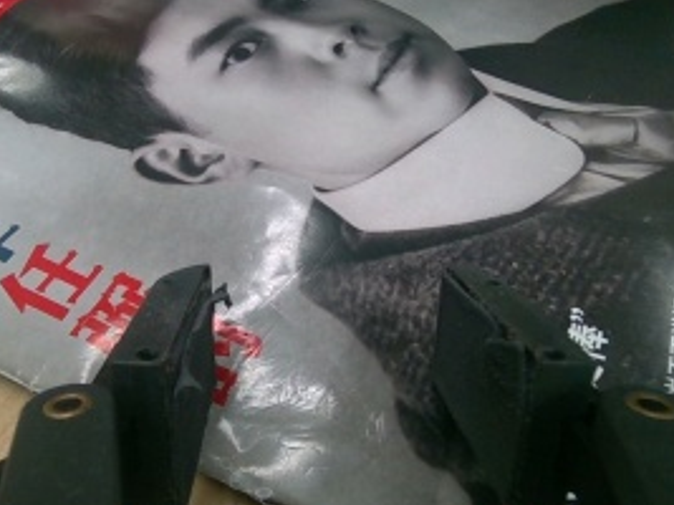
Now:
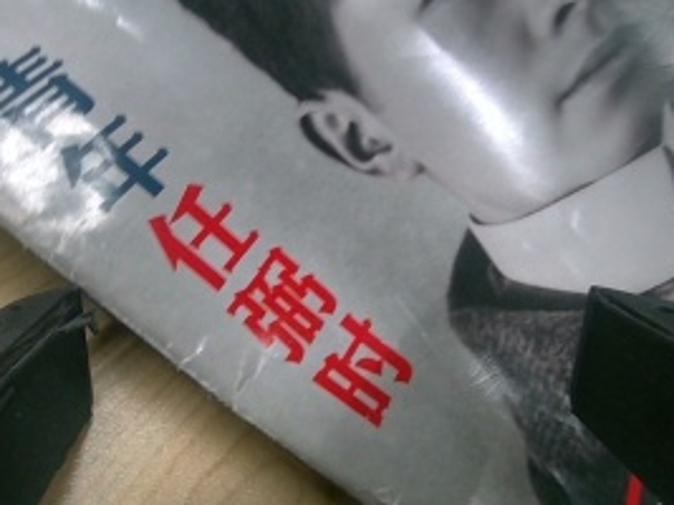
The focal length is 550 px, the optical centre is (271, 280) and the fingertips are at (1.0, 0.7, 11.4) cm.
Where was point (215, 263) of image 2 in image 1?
[60, 299]
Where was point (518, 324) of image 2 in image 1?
[380, 271]
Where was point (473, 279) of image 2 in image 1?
[325, 240]
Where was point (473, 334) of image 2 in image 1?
[328, 293]
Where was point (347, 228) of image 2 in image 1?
[187, 235]
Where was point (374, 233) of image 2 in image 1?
[215, 230]
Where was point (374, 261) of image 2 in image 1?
[216, 254]
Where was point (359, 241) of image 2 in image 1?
[200, 242]
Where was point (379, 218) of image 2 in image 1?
[219, 216]
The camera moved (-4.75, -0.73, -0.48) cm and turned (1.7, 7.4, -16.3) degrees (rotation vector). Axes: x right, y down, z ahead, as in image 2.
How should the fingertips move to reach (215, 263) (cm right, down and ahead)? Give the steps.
In image 1: (60, 299)
Lens distortion: small
Corrected for the turn = (60, 299) rotated by (-1.7, -7.4, 16.3) degrees = (-24, 243)
Disparity in x = -24 - 215 = -239 px
Pixels from centre = -24 - 271 = -295 px
Depth = (focal length · move right - pixels from centre · move ahead) / disparity = (550 · (-4.75) - (-295) · (-0.48)) / (-239) = (-2612.5 - 141.6) / (-239) = -2754.1 / (-239) = 11.5 cm
Right of the camera = (x - centre x) · depth / focal length = (215 - 271) · 11.5 / 550 = -1.2 cm
Down from the camera = (y - centre y) · depth / focal length = (263 - 280) · 11.5 / 550 = -0.4 cm
Offset = (right, down, depth) - fingertips = (-1.2, -0.4, 11.5) - (1.0, 0.7, 11.4) = (-2.2, -1.1, 0.1) cm
Between the fingers? maybe
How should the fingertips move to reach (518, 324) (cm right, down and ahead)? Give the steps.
In image 1: (380, 271)
Lens distortion: small
Corrected for the turn = (380, 271) rotated by (-1.7, -7.4, 16.3) degrees = (304, 308)
Disparity in x = 304 - 518 = -214 px
Pixels from centre = 304 - 271 = 33 px
Depth = (focal length · move right - pixels from centre · move ahead) / disparity = (550 · (-4.75) - 33 · (-0.48)) / (-214) = (-2612.5 - (-15.84)) / (-214) = -2596.66 / (-214) = 12.1 cm
Right of the camera = (x - centre x) · depth / focal length = (518 - 271) · 12.1 / 550 = 5.4 cm
Down from the camera = (y - centre y) · depth / focal length = (324 - 280) · 12.1 / 550 = 1.0 cm
Offset = (right, down, depth) - fingertips = (5.4, 1.0, 12.1) - (1.0, 0.7, 11.4) = (4.4, 0.3, 0.7) cm
Between the fingers? maybe
